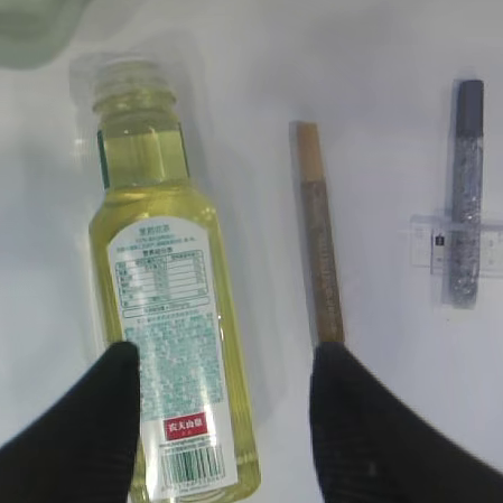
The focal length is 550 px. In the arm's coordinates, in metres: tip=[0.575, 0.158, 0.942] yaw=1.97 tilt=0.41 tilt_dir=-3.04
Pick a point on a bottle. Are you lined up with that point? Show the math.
Bottle: at (164, 308)
Going straight down, the gripper lands at: (189, 315)
Gap right in the image ≈ -0.011 m
Gap up in the image ≈ 0.003 m
Image right, in the arm's axes = (cos(yaw), sin(yaw)) = (cos(1.97), sin(1.97)) = (-0.389, 0.921)
Image up, in the arm's axes = (-sin(yaw), cos(yaw)) = (-0.921, -0.389)
Move = gap right × image right + gap up × image up = -0.011 × (-0.389, 0.921) + 0.003 × (-0.921, -0.389) = (0.002, -0.011) m
New position = tip + move = (0.575, 0.158) + (0.002, -0.011) = (0.577, 0.147) m
Length of the move = √(0.002² + (-0.011)²) = 0.011 m
Lined up (within 0.02 m)? 0.011 < 0.02, so yes
